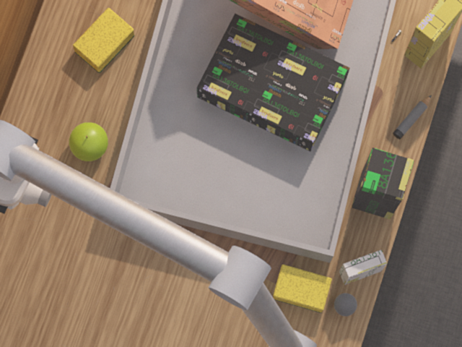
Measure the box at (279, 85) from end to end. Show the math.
Physical size ≈ 22.9 cm
Edge pixels: (213, 53), (330, 110)
Size in pixels = √((330 - 213)² + (110 - 53)²) = 130 px
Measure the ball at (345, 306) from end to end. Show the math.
Physical size ≈ 3.8 cm
Edge pixels: (345, 293), (345, 316)
Size in pixels = 316 - 293 = 23 px
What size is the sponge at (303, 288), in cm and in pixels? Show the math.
Physical size ≈ 8.7 cm
Edge pixels: (277, 281), (326, 295)
Size in pixels = √((326 - 277)² + (295 - 281)²) = 51 px
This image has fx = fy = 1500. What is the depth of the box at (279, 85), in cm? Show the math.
Distance = focal length × physical size / size in pixels = 1500 × 22.9 / 130 = 264.2 cm
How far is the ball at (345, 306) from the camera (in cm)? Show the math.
Distance = focal length × physical size / size in pixels = 1500 × 3.8 / 23 = 247.8 cm
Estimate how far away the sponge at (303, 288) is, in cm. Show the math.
Distance = focal length × physical size / size in pixels = 1500 × 8.7 / 51 = 255.9 cm
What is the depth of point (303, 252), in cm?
259.8
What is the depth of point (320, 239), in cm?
263.6
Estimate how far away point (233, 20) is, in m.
2.65
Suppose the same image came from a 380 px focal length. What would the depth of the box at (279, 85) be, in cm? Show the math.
Distance = focal length × physical size / size in pixels = 380 × 22.9 / 130 = 66.9 cm
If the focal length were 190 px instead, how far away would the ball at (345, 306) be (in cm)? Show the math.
Distance = focal length × physical size / size in pixels = 190 × 3.8 / 23 = 31.4 cm
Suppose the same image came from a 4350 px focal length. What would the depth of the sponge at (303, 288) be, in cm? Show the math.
Distance = focal length × physical size / size in pixels = 4350 × 8.7 / 51 = 742.1 cm
